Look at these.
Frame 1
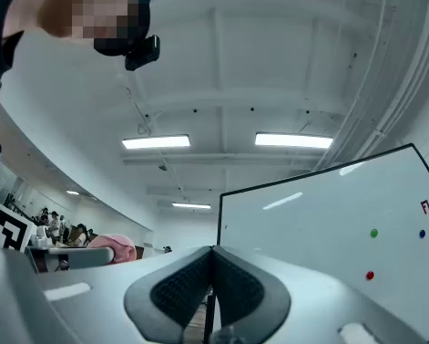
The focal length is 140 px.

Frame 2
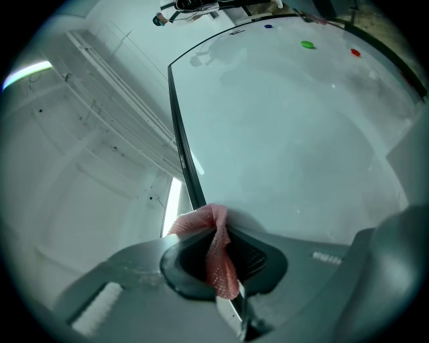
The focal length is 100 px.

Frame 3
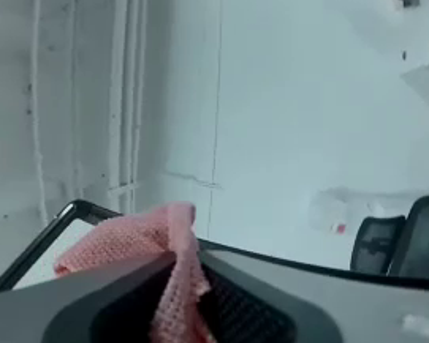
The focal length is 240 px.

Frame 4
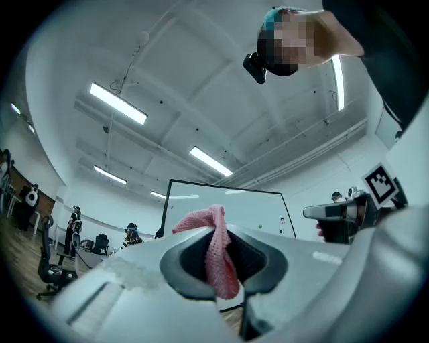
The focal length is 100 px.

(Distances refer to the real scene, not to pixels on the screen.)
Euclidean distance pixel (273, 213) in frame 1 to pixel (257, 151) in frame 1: 2.65 metres
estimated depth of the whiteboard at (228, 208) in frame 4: 0.74 metres
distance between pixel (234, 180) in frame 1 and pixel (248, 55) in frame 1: 2.97 metres
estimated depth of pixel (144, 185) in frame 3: 2.29 metres
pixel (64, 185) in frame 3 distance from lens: 2.15 metres
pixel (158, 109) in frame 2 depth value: 1.72 metres
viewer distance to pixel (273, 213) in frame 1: 0.63 metres
